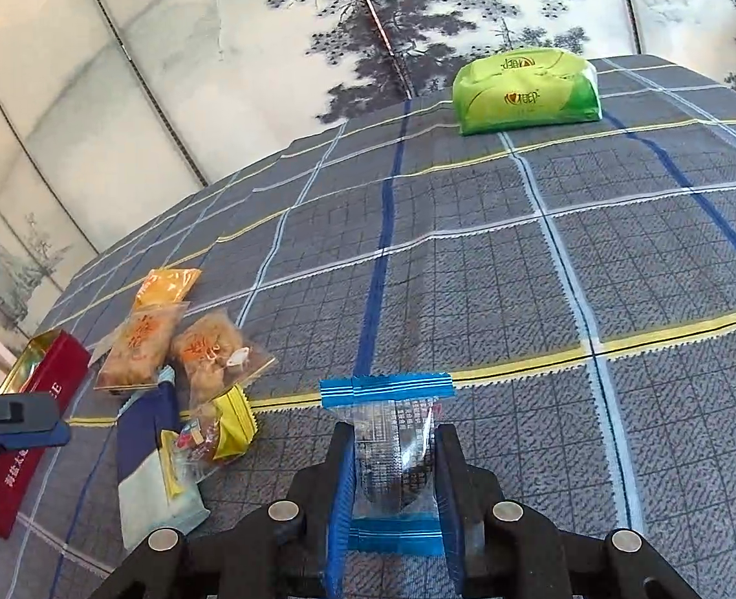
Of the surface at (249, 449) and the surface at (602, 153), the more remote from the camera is the surface at (602, 153).
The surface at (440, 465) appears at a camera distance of 10 cm.
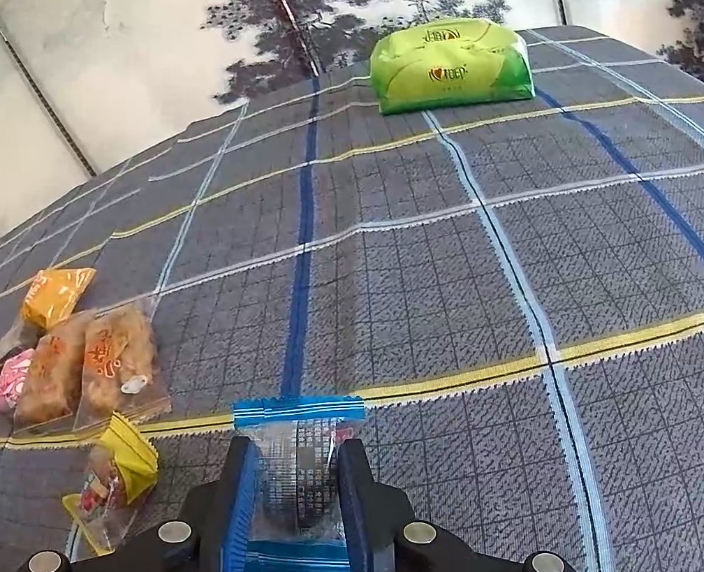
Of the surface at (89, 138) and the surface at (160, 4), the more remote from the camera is the surface at (89, 138).
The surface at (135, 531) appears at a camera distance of 14 cm.
